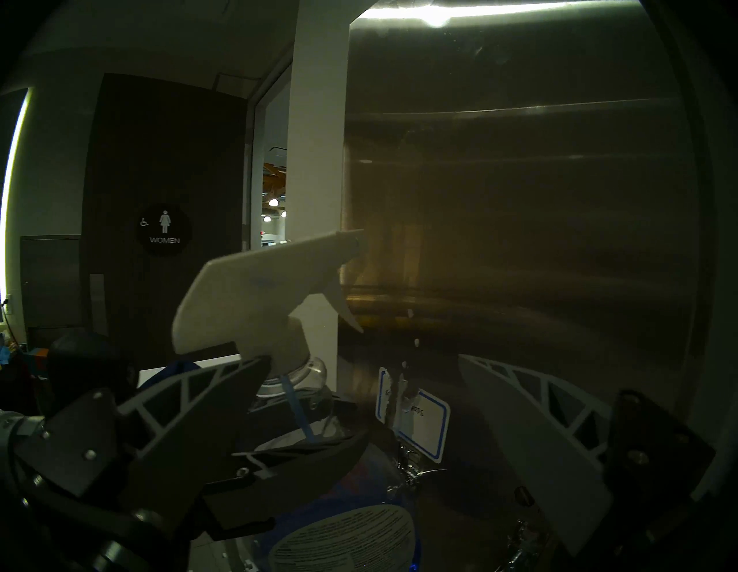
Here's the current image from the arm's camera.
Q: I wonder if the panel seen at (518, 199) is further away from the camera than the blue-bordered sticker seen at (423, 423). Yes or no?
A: No
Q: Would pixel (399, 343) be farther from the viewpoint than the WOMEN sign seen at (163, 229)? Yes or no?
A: No
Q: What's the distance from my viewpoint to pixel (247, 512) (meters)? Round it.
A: Pixel (247, 512) sits 0.10 meters from the camera.
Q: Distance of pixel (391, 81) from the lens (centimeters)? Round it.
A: The distance between the lens and pixel (391, 81) is 25 centimeters.
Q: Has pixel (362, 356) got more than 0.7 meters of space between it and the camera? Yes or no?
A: No
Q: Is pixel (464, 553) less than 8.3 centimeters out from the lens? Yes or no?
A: No
